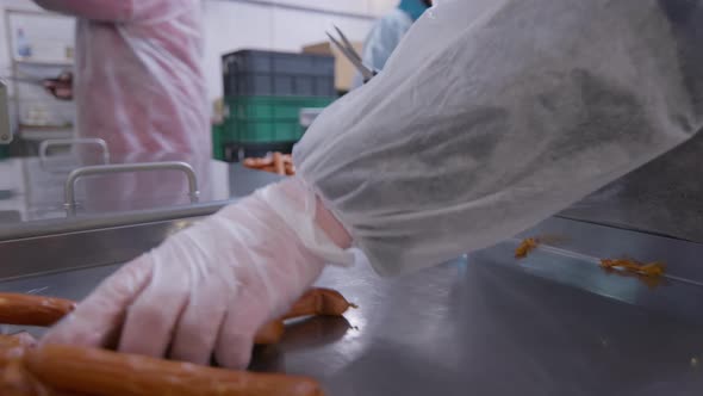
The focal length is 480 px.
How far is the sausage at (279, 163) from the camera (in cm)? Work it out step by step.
Edges: (277, 152), (280, 175)
Actual size ≈ 9.4 cm
Size in pixels = sqrt((280 - 277)^2 + (175 - 152)^2) = 23 px
Depth = focal length * actual size / size in pixels = 480 * 9.4 / 23 = 196.2 cm
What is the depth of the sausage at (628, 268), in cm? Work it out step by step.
Edges: (599, 263), (664, 270)
Actual size ≈ 9.3 cm
Size in pixels = sqrt((664 - 599)^2 + (270 - 263)^2) = 65 px
Depth = focal length * actual size / size in pixels = 480 * 9.3 / 65 = 68.7 cm
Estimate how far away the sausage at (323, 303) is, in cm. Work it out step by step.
Edges: (289, 311), (356, 306)
Actual size ≈ 7.8 cm
Size in pixels = sqrt((356 - 289)^2 + (311 - 306)^2) = 67 px
Depth = focal length * actual size / size in pixels = 480 * 7.8 / 67 = 55.9 cm
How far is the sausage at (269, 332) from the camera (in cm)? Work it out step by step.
Edges: (257, 332), (283, 332)
Actual size ≈ 2.6 cm
Size in pixels = 283 - 257 = 26 px
Depth = focal length * actual size / size in pixels = 480 * 2.6 / 26 = 48.0 cm
